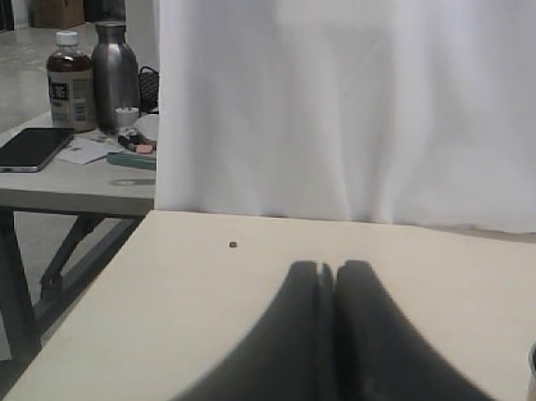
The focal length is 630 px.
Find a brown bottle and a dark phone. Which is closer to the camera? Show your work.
Brown bottle: pixel (72, 105), depth ≈ 103.2 cm
Dark phone: pixel (28, 151), depth ≈ 92.0 cm
Compare the depths: 92.0 < 103.2
Closer to the camera: dark phone
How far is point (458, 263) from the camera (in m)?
0.639
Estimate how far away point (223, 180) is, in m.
0.713
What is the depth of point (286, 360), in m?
0.079
